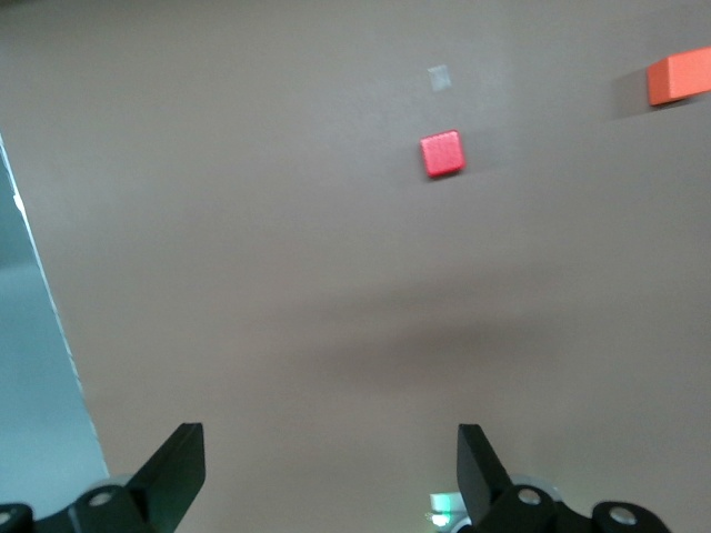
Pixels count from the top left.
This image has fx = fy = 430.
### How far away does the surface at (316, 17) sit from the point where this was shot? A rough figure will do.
~23 in

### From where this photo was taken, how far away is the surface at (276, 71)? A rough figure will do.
~24 in

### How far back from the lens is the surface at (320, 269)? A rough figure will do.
~26 in

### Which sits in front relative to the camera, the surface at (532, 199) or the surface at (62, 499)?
The surface at (532, 199)

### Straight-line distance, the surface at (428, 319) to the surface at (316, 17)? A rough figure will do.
~18 in

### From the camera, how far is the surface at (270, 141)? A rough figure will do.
~25 in

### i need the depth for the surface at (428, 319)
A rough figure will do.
~26 in

